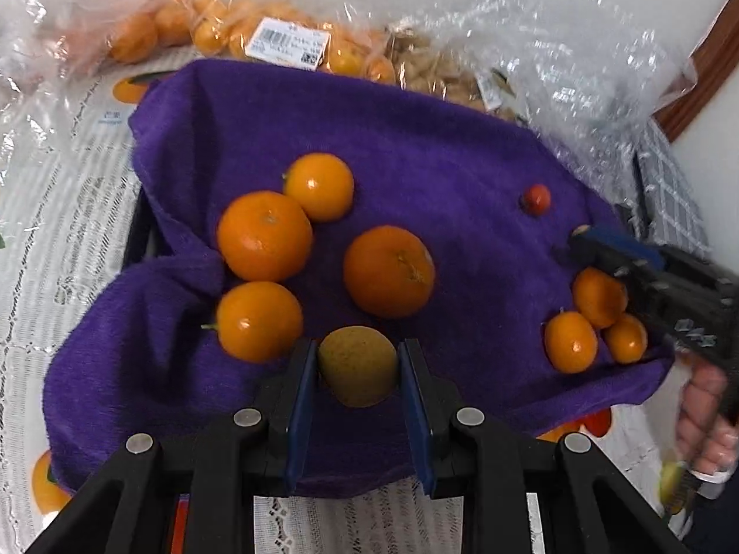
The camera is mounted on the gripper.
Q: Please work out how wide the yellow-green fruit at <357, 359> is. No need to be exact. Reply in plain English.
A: From the image, the width of the yellow-green fruit at <357, 359> is estimated at 3 centimeters.
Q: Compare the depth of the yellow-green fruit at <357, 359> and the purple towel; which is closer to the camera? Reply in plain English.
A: Comparing the yellow-green fruit at <357, 359> with the purple towel, the nearer to the camera is the yellow-green fruit.
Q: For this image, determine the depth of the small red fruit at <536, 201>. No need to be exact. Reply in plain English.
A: Along the camera's viewing axis, the small red fruit at <536, 201> is 24 centimeters out.
